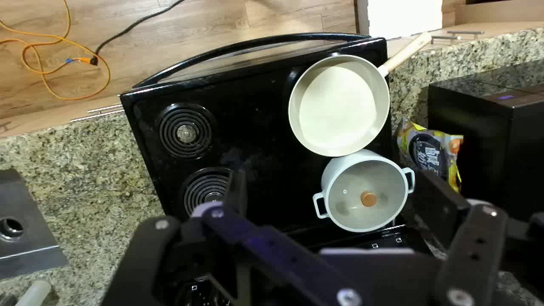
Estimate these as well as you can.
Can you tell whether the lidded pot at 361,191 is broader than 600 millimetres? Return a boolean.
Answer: false
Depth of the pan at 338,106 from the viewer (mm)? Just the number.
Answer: 952
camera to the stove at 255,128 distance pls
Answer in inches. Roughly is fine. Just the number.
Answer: 36
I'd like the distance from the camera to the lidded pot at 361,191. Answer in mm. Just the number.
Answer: 1010
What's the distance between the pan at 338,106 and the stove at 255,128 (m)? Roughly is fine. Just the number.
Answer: 0.26
